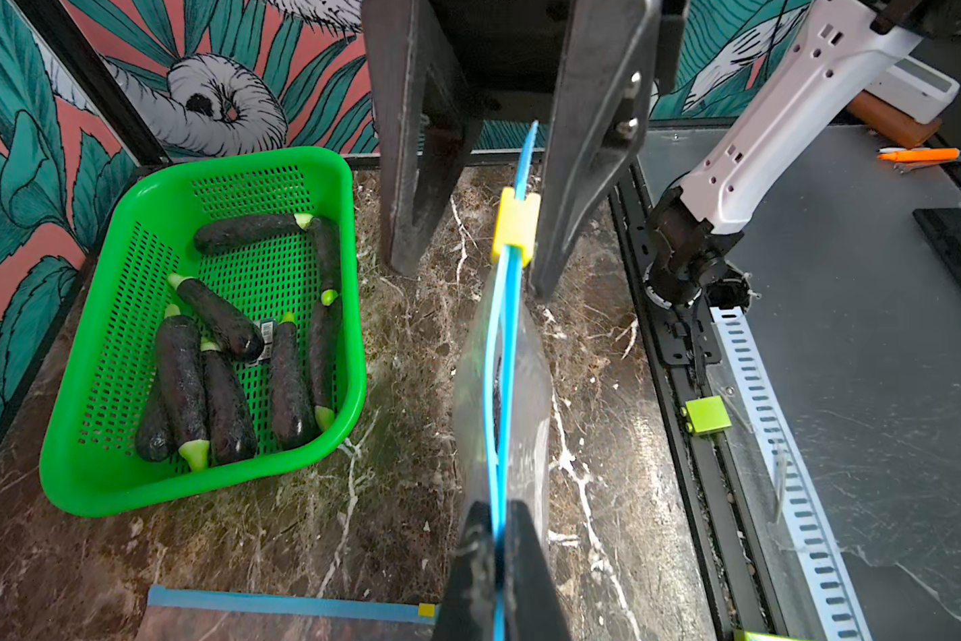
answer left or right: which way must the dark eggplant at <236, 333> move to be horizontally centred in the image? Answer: right
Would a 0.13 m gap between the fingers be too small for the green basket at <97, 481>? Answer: yes
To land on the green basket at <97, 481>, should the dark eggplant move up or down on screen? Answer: down
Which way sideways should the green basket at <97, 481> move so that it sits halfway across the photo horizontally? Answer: right
